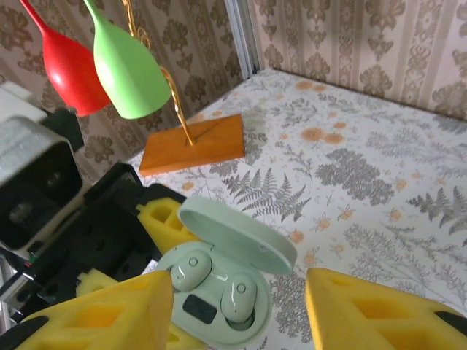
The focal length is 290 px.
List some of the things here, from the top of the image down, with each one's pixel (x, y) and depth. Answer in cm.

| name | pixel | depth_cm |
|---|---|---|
| red plastic spoon | [69, 65] | 40.1 |
| green plastic spoon | [127, 71] | 35.1 |
| gold hook wooden stand | [220, 140] | 56.7 |

